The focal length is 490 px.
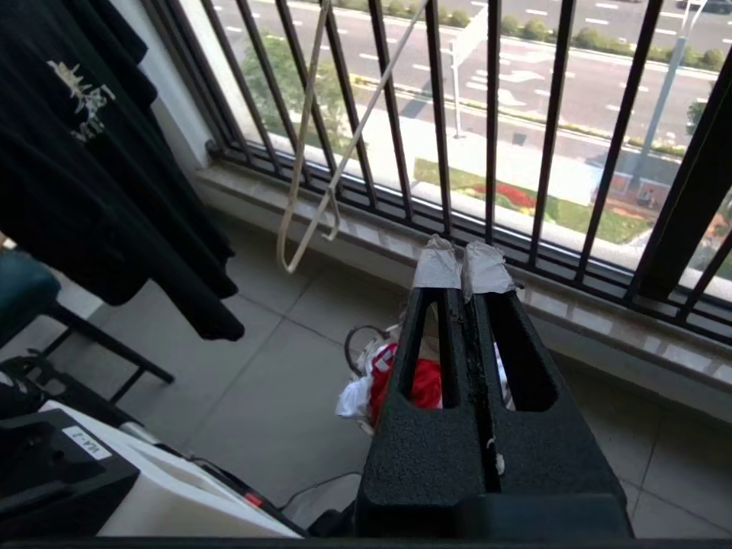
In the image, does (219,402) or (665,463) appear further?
(219,402)

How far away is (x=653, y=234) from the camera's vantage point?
3.250 feet

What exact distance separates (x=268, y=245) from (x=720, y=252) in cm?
146.8

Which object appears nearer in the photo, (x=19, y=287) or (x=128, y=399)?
(x=19, y=287)

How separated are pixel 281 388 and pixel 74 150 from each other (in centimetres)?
102.0

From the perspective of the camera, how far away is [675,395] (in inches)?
46.92

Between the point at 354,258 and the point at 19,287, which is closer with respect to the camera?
the point at 19,287

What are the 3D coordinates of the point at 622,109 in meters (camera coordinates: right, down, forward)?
(0.440, -0.283, 0.808)

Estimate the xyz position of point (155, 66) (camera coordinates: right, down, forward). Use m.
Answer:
(-0.612, -0.611, 1.528)

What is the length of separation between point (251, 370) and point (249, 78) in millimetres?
895

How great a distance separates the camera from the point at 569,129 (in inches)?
36.65

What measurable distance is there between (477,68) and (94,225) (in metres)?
0.70

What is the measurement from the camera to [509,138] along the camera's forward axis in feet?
3.40

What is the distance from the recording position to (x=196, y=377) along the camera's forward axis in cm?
170.7

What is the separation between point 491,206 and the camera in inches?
47.09

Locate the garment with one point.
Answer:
(426, 385)

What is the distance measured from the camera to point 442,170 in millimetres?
1193

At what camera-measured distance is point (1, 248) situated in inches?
49.96
